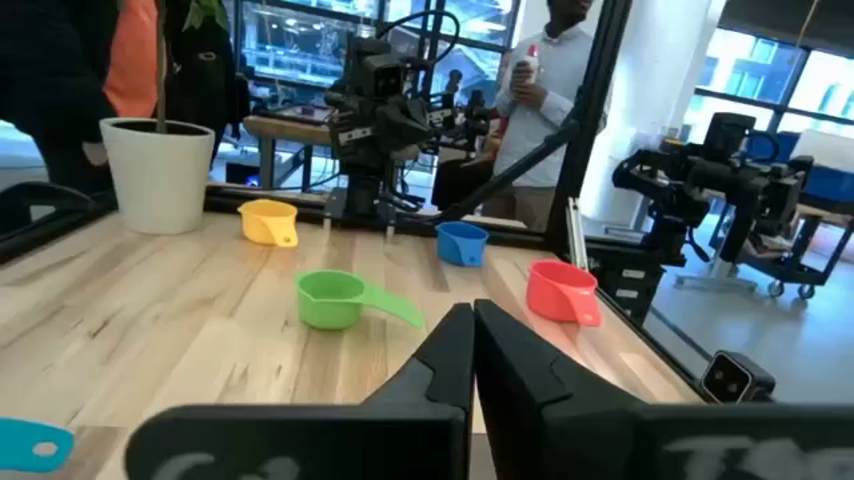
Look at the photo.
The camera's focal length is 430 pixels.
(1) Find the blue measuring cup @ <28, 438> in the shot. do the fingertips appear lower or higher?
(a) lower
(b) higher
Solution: (b) higher
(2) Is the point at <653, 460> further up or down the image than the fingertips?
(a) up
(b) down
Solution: (b) down
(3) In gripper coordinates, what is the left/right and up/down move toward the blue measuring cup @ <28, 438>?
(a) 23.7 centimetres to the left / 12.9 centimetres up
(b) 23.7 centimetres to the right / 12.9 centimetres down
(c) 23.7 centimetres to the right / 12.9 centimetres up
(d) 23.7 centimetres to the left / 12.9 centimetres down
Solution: (d) 23.7 centimetres to the left / 12.9 centimetres down
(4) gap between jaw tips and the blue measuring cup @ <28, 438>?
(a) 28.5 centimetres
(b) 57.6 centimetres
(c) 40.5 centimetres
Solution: (a) 28.5 centimetres
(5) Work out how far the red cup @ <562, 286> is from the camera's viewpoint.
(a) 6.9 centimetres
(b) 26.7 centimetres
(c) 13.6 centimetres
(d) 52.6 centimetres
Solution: (d) 52.6 centimetres
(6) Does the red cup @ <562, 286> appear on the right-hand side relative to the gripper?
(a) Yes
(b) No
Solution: (a) Yes
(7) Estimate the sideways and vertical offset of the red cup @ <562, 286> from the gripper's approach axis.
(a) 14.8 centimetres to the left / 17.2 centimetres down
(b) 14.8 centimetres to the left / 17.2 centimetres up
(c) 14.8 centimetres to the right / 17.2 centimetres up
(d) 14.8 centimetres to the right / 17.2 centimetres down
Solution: (d) 14.8 centimetres to the right / 17.2 centimetres down
